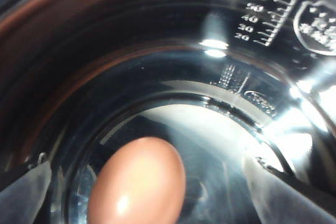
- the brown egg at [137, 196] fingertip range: 20 millimetres.
